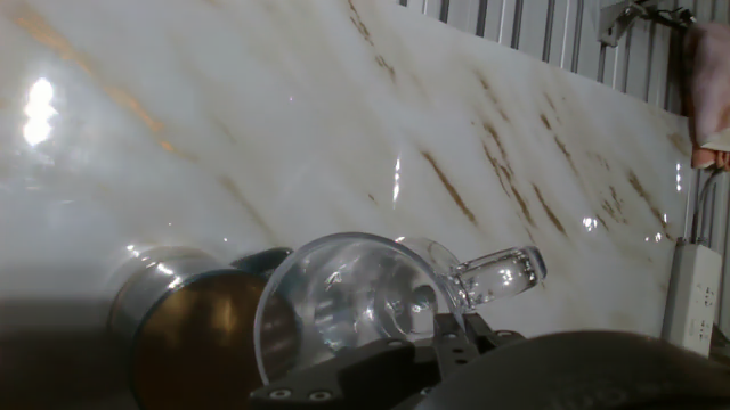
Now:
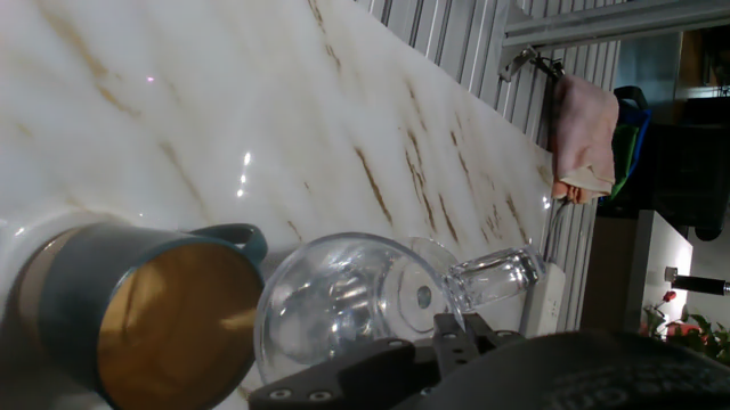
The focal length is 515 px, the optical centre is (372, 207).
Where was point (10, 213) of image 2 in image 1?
[99, 257]
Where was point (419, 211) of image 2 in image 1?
[508, 205]
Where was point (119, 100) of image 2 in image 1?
[178, 148]
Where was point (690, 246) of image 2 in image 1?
out of view
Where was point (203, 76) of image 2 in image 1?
[253, 112]
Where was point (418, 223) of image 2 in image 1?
[508, 219]
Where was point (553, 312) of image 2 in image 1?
[707, 300]
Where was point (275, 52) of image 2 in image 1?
[322, 75]
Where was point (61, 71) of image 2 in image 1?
[125, 132]
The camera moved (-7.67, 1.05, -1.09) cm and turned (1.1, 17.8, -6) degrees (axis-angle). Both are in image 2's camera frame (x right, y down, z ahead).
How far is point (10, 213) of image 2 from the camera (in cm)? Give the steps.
Match in image 1: (99, 257)
Lens distortion: small
Without the rotation = (99, 257) rotated by (-1.1, -17.8, 6) degrees = (-163, 235)
Shift in x = -163 - 10 = -173 px
Pixels from centre = -163 - 372 = -535 px
Depth = (focal length × move right - pixels from centre × move ahead) / shift = (515 × (-7.67) - (-535) × (-1.09)) / (-173) = (-3950.05 - 583.15) / (-173) = -4533.2 / (-173) = 26.2 cm
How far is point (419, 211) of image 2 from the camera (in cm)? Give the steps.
Match in image 1: (508, 205)
Lens distortion: small
Without the rotation = (508, 205) rotated by (-1.1, -17.8, 6) degrees = (344, 220)
Shift in x = 344 - 419 = -75 px
Pixels from centre = 344 - 372 = -28 px
Depth = (focal length × move right - pixels from centre × move ahead) / shift = (515 × (-7.67) - (-28) × (-1.09)) / (-75) = (-3950.05 - 30.52) / (-75) = -3980.57 / (-75) = 53.1 cm
